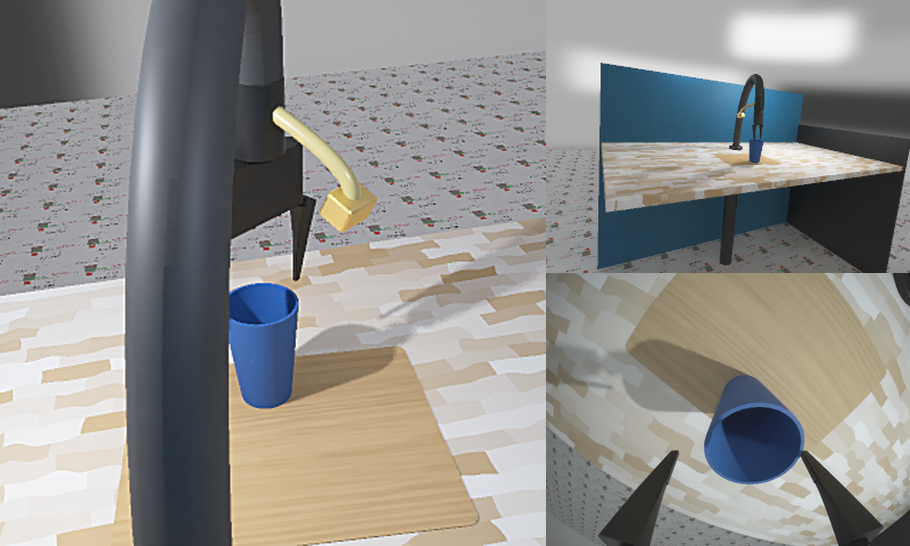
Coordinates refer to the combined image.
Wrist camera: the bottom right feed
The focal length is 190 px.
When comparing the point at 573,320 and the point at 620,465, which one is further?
the point at 620,465

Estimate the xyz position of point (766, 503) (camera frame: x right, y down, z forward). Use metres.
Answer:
(0.076, 0.189, 0.338)

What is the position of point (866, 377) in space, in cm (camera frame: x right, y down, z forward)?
(20.8, -4.8, 22.3)

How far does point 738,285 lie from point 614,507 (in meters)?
2.43

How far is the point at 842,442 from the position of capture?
0.28m

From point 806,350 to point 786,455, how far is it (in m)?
0.14

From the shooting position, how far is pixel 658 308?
189 mm

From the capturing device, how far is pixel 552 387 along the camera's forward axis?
0.23 m

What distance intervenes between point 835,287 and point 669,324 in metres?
0.21

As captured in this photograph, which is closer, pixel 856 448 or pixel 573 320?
pixel 573 320

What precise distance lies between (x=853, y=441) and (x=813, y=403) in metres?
0.12

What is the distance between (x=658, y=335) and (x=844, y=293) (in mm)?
245

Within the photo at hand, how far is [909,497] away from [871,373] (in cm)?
64.2

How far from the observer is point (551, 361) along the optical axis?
209 mm

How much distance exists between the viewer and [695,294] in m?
0.18

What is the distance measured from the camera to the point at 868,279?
0.530 feet

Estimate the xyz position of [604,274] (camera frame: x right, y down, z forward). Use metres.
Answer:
(-0.166, -0.180, 0.163)

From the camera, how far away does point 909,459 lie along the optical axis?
0.31 m

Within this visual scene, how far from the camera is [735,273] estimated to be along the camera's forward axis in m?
0.17

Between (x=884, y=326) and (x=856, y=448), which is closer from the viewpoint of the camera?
(x=884, y=326)

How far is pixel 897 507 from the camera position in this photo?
423mm
